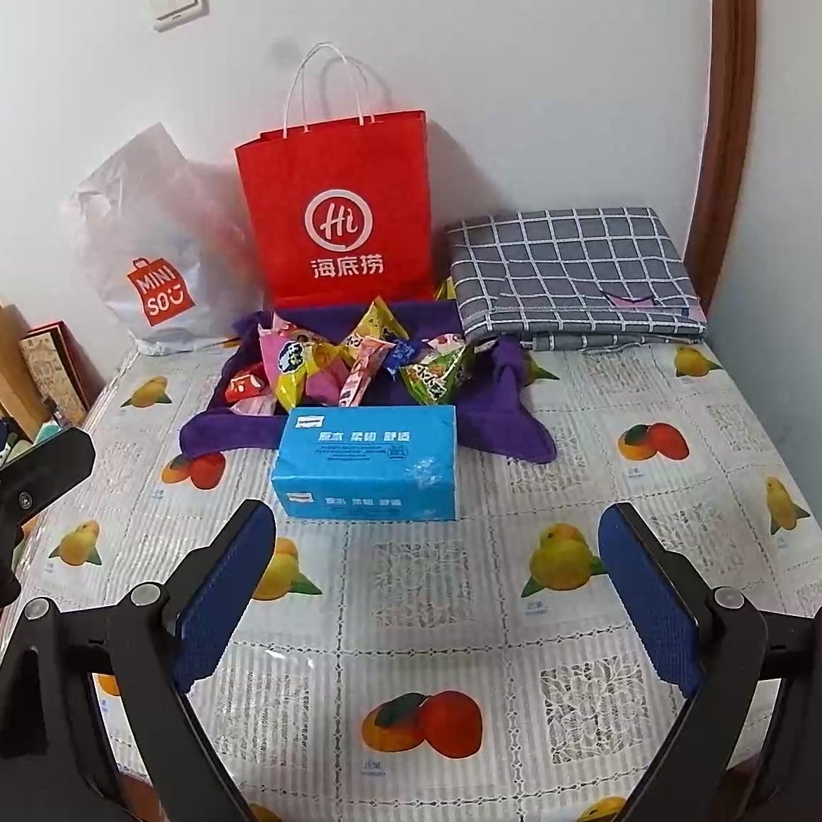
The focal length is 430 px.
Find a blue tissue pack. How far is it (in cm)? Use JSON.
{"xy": [344, 461], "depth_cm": 34.2}
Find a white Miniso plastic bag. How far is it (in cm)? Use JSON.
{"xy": [165, 252], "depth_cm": 45.3}
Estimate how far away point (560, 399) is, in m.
0.464
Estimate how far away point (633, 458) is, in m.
0.396
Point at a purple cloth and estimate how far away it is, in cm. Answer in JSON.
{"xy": [493, 420], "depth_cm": 40.3}
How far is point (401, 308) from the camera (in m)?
0.560
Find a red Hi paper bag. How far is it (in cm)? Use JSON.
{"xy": [337, 195], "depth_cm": 46.9}
